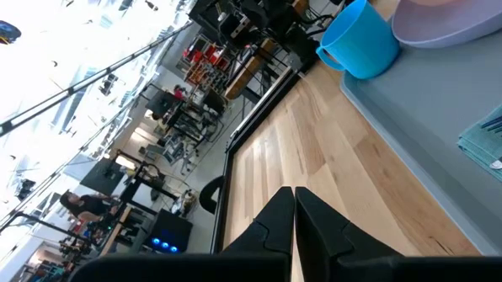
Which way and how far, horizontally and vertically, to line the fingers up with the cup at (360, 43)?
Right 11.2 centimeters; up 7.1 centimeters
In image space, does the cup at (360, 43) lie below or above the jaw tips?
Above
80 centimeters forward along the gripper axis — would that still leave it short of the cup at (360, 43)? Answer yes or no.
No
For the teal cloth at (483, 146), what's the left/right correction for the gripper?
Right 16.0 centimeters
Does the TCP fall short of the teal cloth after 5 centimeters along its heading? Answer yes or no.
Yes
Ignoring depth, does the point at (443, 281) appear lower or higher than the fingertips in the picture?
Lower
